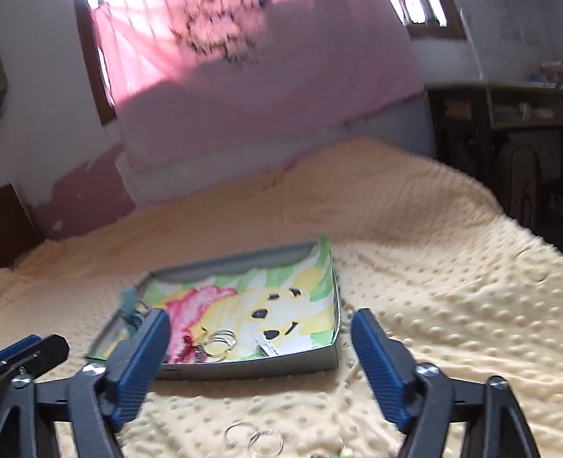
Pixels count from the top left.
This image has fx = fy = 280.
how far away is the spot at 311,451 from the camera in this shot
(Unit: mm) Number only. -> 165
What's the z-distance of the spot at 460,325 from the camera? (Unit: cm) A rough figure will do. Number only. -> 22
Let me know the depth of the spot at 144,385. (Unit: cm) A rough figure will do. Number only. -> 8
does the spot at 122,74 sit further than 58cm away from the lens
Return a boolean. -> true
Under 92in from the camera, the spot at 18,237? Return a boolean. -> true
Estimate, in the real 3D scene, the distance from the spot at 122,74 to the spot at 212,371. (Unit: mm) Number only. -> 1309
